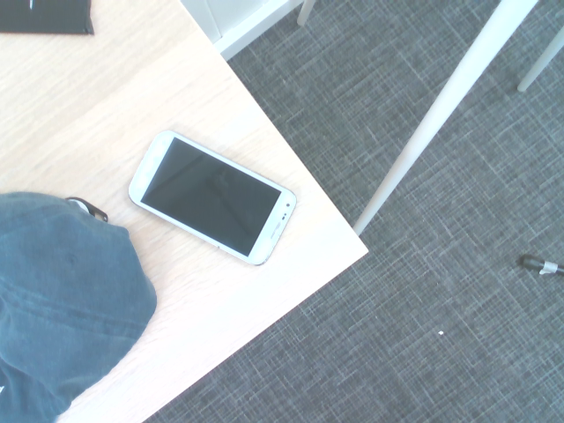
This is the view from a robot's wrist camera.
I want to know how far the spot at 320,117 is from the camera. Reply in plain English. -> The camera is separated from the spot at 320,117 by 124.2 centimeters.
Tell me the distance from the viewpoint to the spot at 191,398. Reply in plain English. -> The camera is separated from the spot at 191,398 by 117.3 centimeters.
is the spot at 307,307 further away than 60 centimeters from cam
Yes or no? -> yes
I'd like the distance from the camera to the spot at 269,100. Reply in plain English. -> From the viewpoint of this photo, the spot at 269,100 is 124.7 centimeters away.
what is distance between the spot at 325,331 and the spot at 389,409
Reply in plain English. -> Measured in 3D, the distance from the spot at 325,331 to the spot at 389,409 is 21.2 centimeters.
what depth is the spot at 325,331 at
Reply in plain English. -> The z-distance from the camera to the spot at 325,331 is 116.9 centimeters.
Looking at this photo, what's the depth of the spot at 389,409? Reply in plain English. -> Seen from the camera, the spot at 389,409 lies at a depth of 116.0 centimeters.
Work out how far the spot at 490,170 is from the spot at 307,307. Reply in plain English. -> The spot at 490,170 and the spot at 307,307 sit about 50.3 centimeters from each other.
